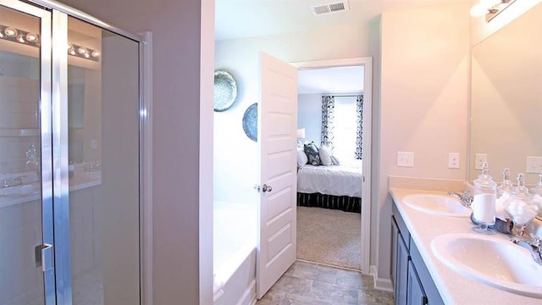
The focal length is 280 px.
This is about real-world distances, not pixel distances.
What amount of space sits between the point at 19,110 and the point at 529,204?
263 centimetres

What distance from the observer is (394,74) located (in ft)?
7.80

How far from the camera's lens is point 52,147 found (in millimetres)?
1223

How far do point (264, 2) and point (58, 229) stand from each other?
2.06 m

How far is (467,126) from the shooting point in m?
2.24

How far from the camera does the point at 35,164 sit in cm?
150

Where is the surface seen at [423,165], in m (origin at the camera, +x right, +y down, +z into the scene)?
(1.29, 0.11, 2.36)

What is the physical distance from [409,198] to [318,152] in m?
3.58

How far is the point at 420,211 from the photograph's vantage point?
67.6 inches

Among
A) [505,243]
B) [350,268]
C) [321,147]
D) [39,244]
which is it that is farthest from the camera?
[321,147]

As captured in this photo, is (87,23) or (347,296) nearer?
(87,23)

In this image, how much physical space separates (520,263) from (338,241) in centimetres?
246

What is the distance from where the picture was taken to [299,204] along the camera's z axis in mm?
5027

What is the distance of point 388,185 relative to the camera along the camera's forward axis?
8.09 feet

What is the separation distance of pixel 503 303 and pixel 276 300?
1.79 m

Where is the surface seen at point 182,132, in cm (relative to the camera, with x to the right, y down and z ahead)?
(-46, -10, 146)

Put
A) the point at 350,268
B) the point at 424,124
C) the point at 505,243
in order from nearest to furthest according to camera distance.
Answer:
the point at 505,243 < the point at 424,124 < the point at 350,268

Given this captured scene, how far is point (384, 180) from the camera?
8.10 feet

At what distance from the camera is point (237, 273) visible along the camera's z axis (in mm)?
2039

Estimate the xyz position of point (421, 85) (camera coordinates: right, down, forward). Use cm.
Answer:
(125, -56, 232)

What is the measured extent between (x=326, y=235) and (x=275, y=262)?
1303mm

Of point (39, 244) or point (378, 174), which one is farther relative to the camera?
point (378, 174)
